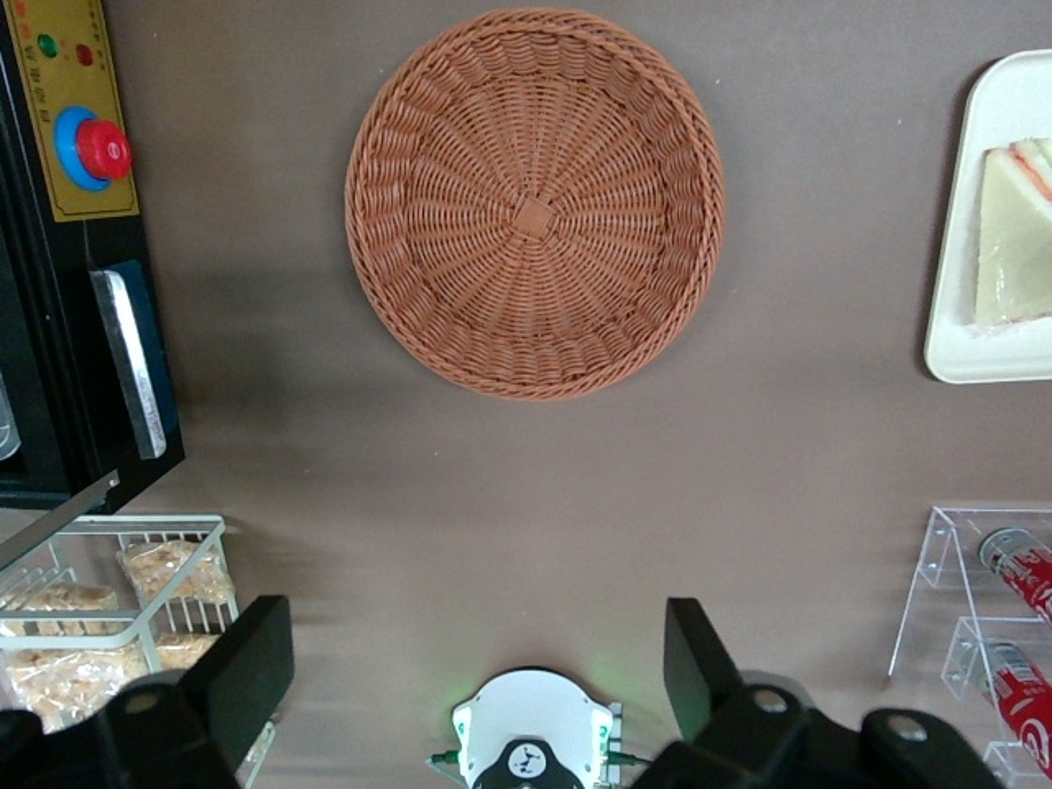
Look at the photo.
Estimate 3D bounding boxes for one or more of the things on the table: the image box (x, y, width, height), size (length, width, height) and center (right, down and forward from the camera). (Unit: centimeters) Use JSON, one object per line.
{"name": "round wicker basket", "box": [345, 8, 378, 391], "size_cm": [28.3, 28.3, 5.9], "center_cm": [0.4, -14.2, 51.6]}

